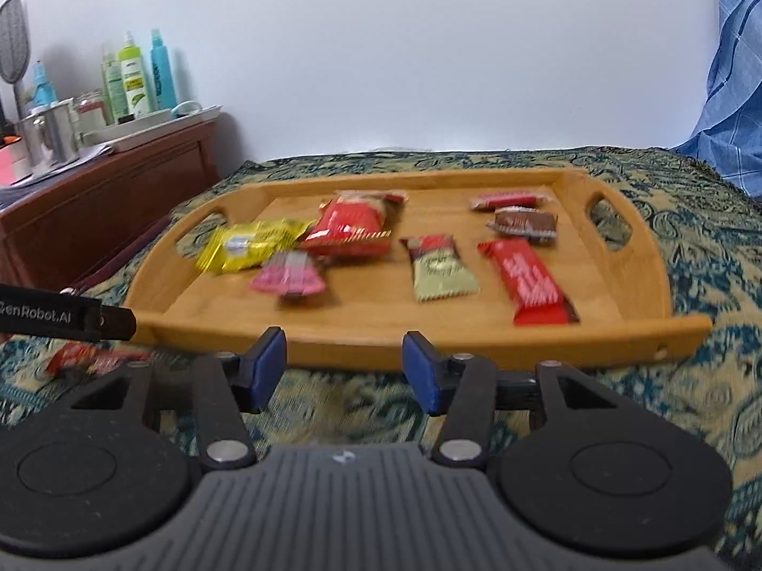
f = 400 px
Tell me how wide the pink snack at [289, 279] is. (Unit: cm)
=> 4.0
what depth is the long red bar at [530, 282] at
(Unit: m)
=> 0.205
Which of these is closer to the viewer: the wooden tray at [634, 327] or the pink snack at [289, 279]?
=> wooden tray
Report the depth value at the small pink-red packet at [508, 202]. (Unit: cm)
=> 32.0
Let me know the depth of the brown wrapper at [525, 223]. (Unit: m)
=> 0.268
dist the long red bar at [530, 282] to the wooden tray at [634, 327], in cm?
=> 6.7
